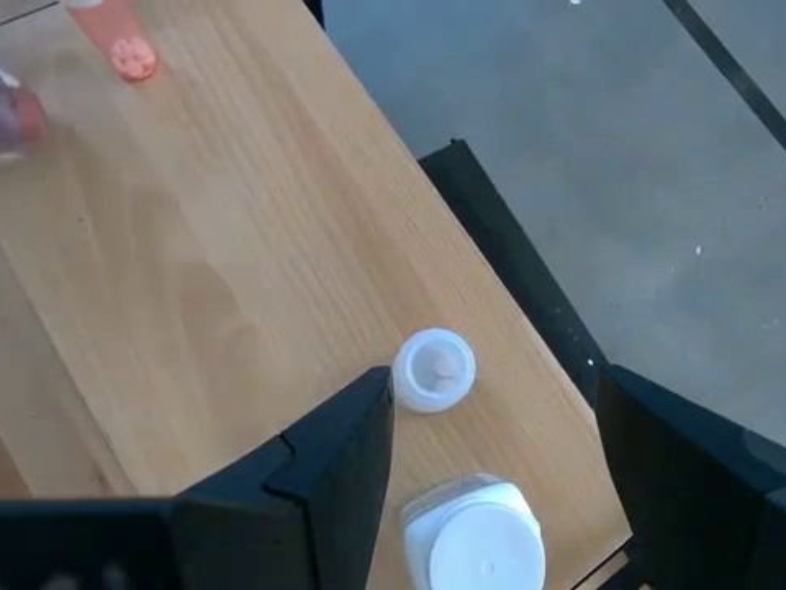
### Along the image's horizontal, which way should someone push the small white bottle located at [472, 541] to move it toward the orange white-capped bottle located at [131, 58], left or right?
Left.

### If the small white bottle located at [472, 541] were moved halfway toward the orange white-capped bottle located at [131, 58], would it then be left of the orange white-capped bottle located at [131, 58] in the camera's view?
No.

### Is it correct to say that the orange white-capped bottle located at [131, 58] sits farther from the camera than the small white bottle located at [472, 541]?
Yes.

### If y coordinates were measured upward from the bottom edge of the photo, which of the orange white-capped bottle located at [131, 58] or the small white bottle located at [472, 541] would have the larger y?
The orange white-capped bottle.

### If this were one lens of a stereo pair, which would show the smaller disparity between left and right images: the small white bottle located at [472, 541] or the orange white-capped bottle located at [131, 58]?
The orange white-capped bottle.

